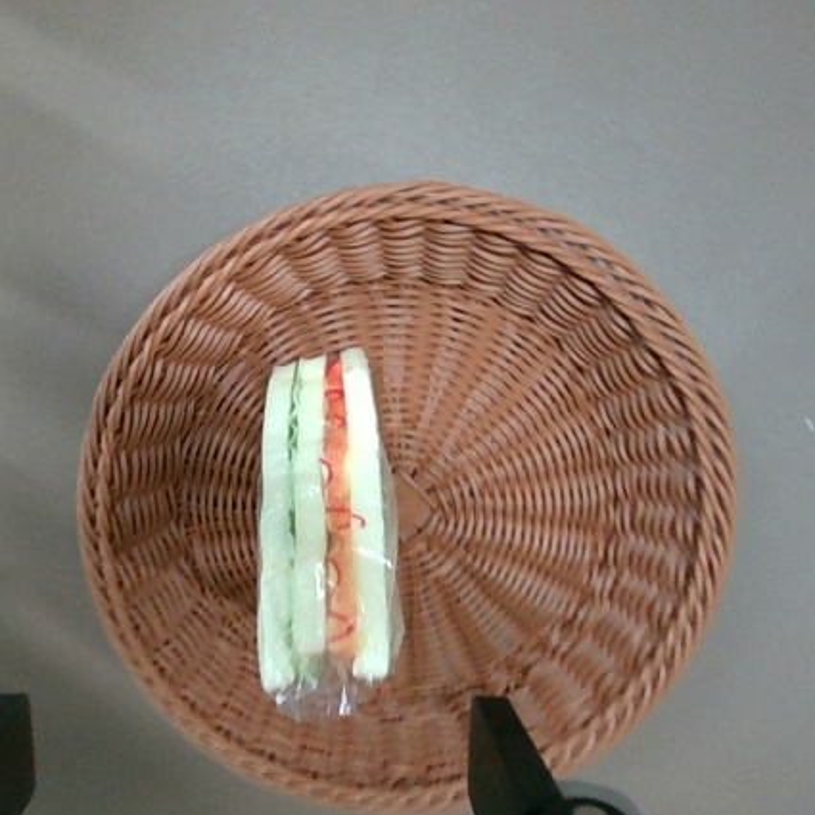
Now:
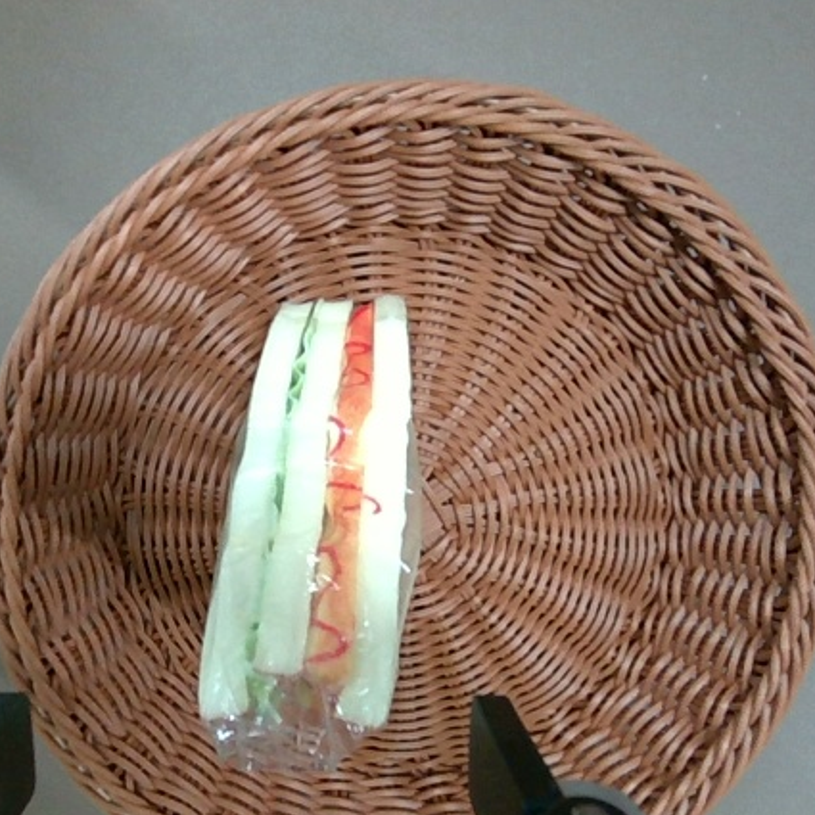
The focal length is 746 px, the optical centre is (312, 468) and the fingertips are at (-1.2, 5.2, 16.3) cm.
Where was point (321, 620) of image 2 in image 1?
[334, 611]
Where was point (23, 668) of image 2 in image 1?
[142, 670]
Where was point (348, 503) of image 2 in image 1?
[341, 523]
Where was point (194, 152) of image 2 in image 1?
[184, 279]
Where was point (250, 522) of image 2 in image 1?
[275, 550]
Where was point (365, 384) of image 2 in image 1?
[342, 428]
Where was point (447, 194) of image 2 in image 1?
[382, 258]
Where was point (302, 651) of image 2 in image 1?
[322, 636]
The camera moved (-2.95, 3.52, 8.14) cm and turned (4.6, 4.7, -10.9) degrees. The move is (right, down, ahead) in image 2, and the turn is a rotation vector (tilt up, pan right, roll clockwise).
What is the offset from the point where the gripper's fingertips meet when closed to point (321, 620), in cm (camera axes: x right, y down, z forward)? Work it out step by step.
Same point in image 1: (334, 611)
Lens distortion: small
Without the rotation = (334, 611) rotated by (-4.6, -4.7, 10.9) degrees = (239, 670)
Shift in x = 239 − 321 = -82 px
Pixels from centre = 239 − 312 = -73 px
Depth = (focal length × move right − pixels from centre × move ahead) / shift = (746 × (-2.95) − (-73) × 8.14) / (-82) = (-2200.7 − (-594.22)) / (-82) = -1606.48 / (-82) = 19.6 cm
Right of the camera = (x − centre x) × depth / focal length = (321 − 312) × 19.6 / 746 = 0.2 cm
Down from the camera = (y − centre y) × depth / focal length = (620 − 468) × 19.6 / 746 = 4.0 cm
Offset = (right, down, depth) − fingertips = (0.2, 4.0, 19.6) − (-1.2, 5.2, 16.3) = (1.4, -1.2, 3.3) cm
Between the fingers? no
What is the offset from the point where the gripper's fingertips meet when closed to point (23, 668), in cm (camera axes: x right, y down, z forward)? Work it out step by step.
Same point in image 1: (142, 670)
Lens distortion: small
Without the rotation = (142, 670) rotated by (-4.6, -4.7, 10.9) degrees = (28, 697)
Shift in y = 697 − 668 = 29 px
Pixels from centre = 697 − 468 = 229 px
Depth = (focal length × move down − pixels from centre × move ahead) / shift = (746 × 3.52 − 229 × 8.14) / 29 = (2625.92 − 1864.06) / 29 = 761.86 / 29 = 26.3 cm
Right of the camera = (x − centre x) × depth / focal length = (23 − 312) × 26.3 / 746 = -10.2 cm
Down from the camera = (y − centre y) × depth / focal length = (668 − 468) × 26.3 / 746 = 7.1 cm
Offset = (right, down, depth) − fingertips = (-10.2, 7.1, 26.3) − (-1.2, 5.2, 16.3) = (-9.0, 1.9, 10.0) cm
Between the fingers? no
